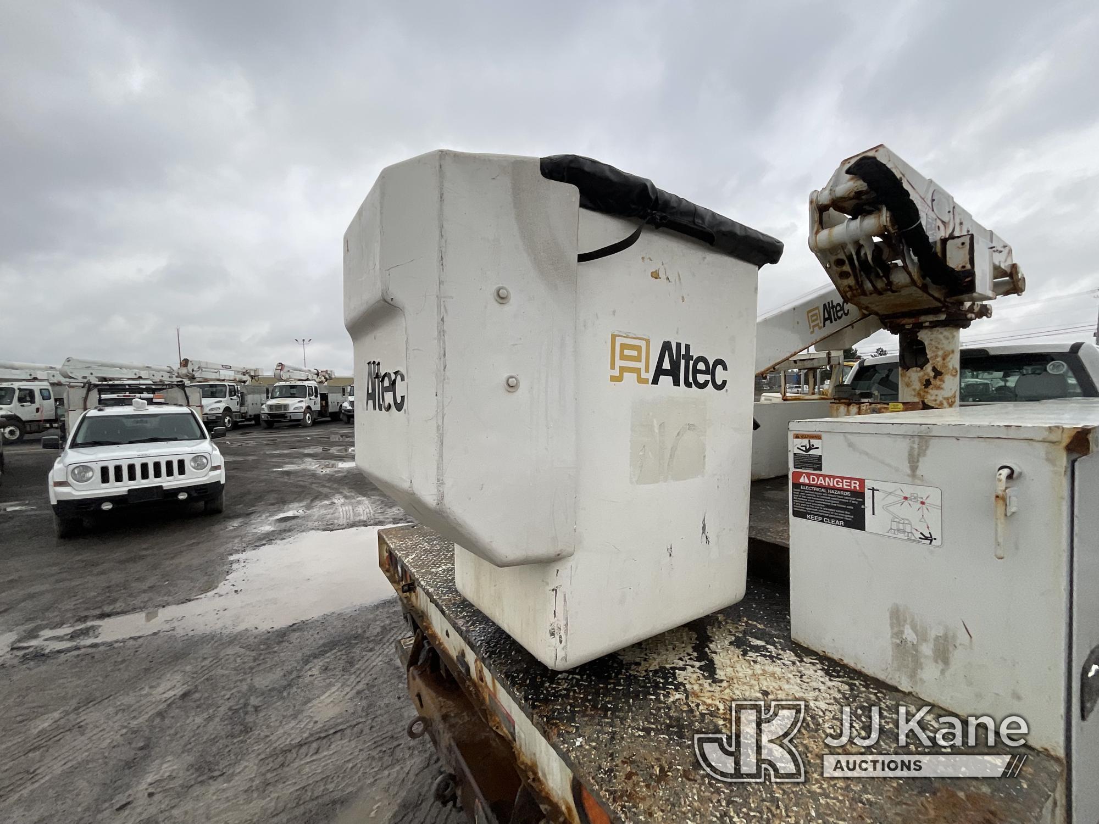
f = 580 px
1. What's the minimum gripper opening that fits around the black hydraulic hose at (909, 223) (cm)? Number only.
7.8
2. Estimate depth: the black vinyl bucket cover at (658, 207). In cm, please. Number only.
146.4
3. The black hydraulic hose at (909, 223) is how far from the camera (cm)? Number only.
192.8
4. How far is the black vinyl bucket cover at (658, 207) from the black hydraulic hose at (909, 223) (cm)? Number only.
104.0
